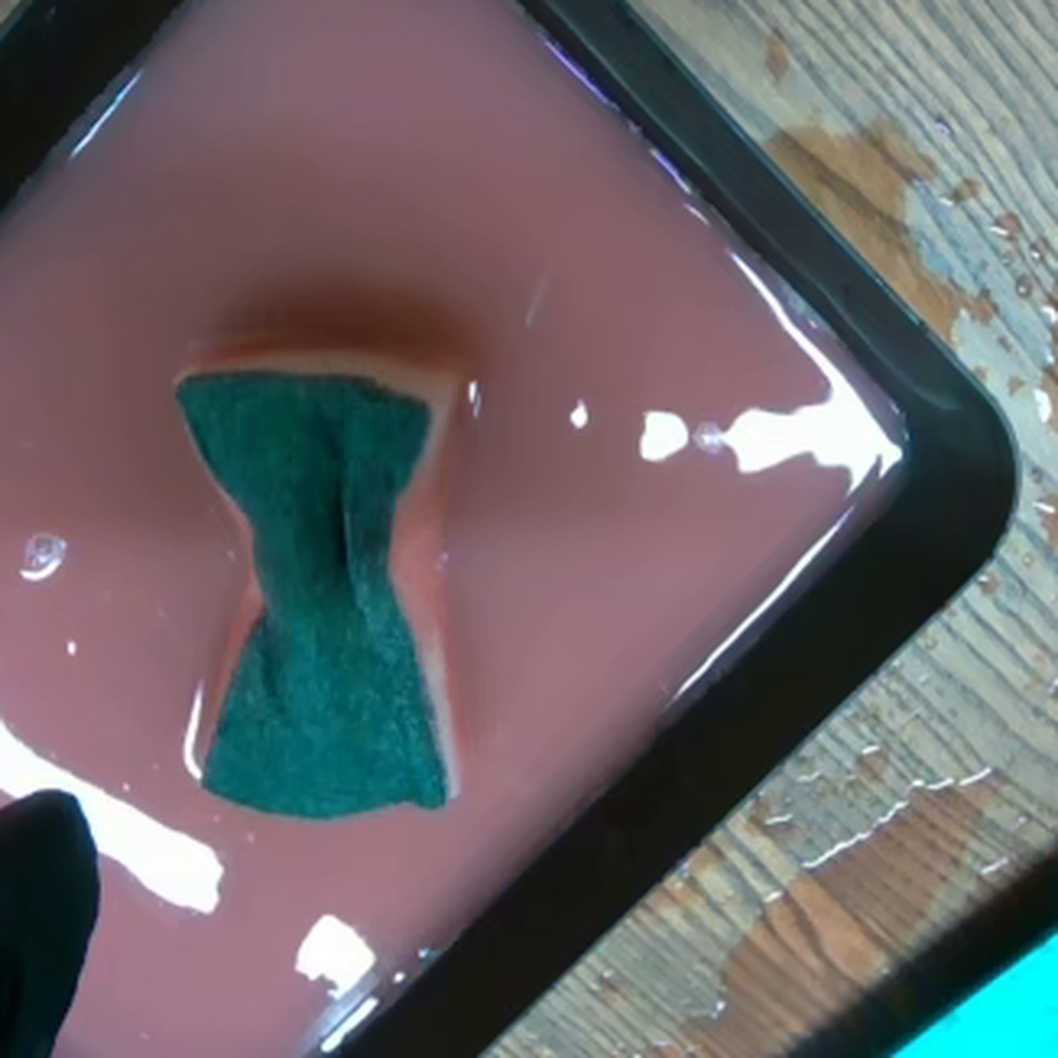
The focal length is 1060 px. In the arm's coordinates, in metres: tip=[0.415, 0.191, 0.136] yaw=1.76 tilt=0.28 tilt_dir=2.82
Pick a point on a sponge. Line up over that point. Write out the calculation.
Sponge: at (319, 423)
Where the gripper would land: (515, 502)
Gap right in the image ≈ -0.036 m
Gap up in the image ≈ 0.022 m
Image right, in the arm's axes = (cos(yaw), sin(yaw)) = (cos(1.76), sin(1.76)) = (-0.188, 0.982)
Image up, in the arm's axes = (-sin(yaw), cos(yaw)) = (-0.982, -0.188)
Move = gap right * image right + gap up * image up = -0.036 * (-0.188, 0.982) + 0.022 * (-0.982, -0.188) = (-0.015, -0.039) m
Target = tip + move = (0.415, 0.191) + (-0.015, -0.039) = (0.400, 0.152) m
Length of the move = sqrt((-0.015)^2 + (-0.039)^2) = 0.042 m
Lined up to begin with (within 0.02 m)? 0.042 >= 0.02, so no
